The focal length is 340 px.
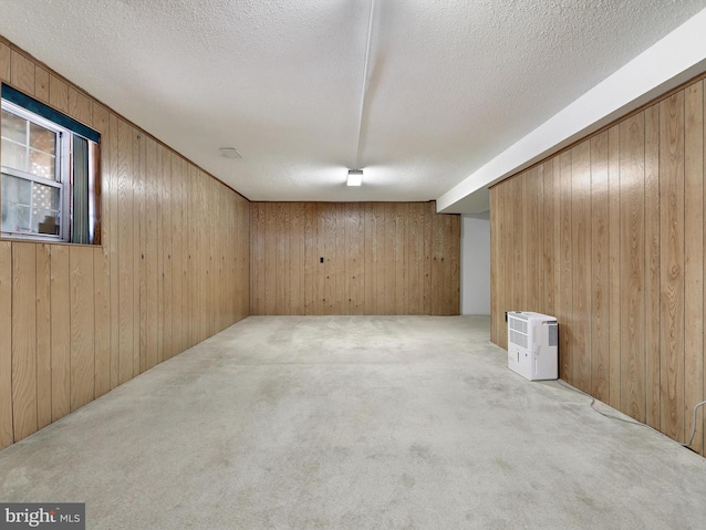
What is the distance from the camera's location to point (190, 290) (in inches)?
175

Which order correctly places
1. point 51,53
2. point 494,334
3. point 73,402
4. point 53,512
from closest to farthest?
1. point 53,512
2. point 51,53
3. point 73,402
4. point 494,334

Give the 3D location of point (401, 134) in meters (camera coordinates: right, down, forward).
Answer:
(0.48, -1.31, 3.37)

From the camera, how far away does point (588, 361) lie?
282 centimetres

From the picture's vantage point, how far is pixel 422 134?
11.1 feet

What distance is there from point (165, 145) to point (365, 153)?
2.24 m

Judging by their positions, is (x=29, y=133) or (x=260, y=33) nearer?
(x=260, y=33)

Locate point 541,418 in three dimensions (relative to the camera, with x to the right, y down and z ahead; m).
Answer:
(1.34, 1.09, 2.38)

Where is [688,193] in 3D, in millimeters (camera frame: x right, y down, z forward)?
(1981, -425, 1982)

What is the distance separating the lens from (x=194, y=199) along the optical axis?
14.9 feet

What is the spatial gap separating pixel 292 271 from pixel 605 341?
5.56 metres

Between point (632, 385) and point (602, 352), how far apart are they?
1.05ft

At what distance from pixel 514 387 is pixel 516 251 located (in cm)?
173

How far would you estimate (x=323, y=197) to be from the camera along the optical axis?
6596 mm

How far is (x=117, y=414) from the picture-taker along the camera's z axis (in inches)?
95.5

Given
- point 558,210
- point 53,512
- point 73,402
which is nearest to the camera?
point 53,512

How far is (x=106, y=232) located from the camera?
9.33 feet

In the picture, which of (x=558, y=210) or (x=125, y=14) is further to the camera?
(x=558, y=210)

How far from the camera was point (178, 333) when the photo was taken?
406 centimetres

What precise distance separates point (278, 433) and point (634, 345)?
2535 millimetres

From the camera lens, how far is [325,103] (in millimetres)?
2711

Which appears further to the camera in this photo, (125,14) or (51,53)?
(51,53)

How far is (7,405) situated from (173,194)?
102 inches
